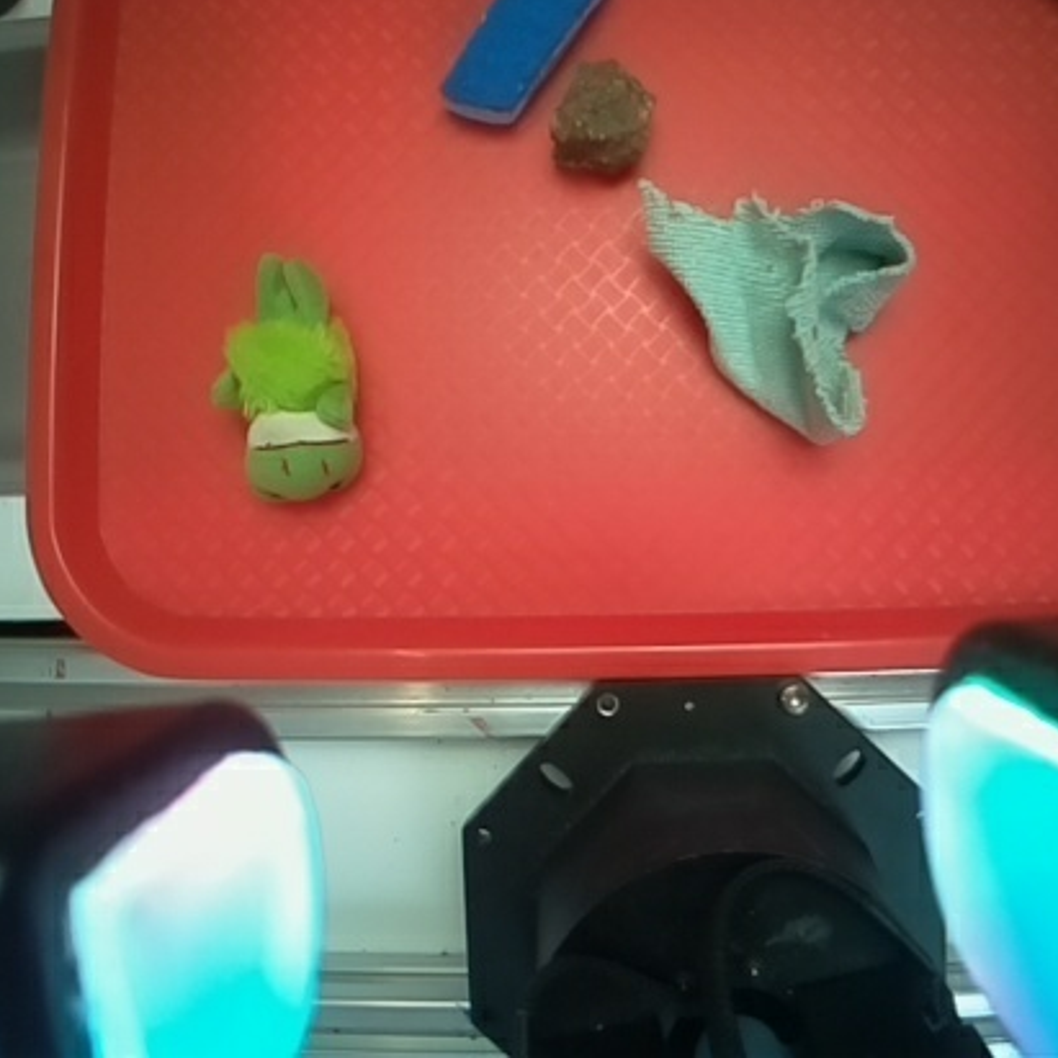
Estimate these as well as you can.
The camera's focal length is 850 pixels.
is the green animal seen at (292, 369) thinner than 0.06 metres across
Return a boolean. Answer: true
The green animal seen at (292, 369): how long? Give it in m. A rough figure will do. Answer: 0.08 metres
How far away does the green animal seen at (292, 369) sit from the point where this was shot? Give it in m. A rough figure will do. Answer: 0.25 metres
